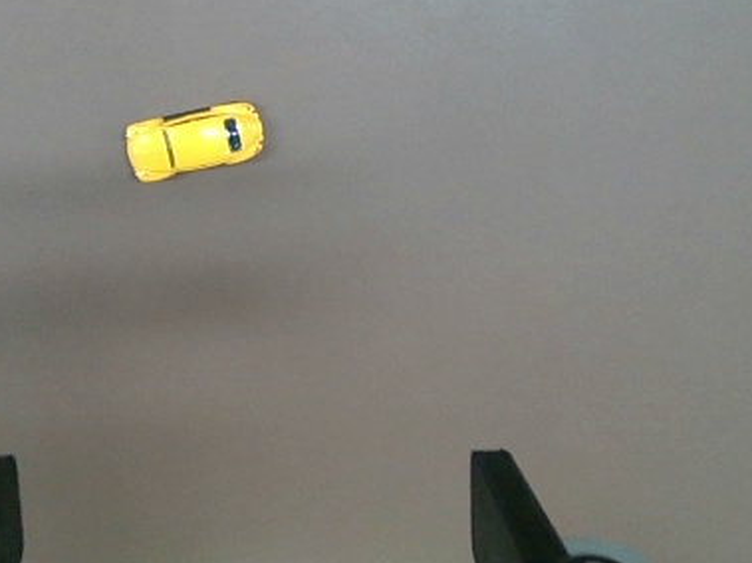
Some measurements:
**How far the fingers are from the yellow beetle car? A rough figure will do. Spell it out.**
four hundred thirty millimetres

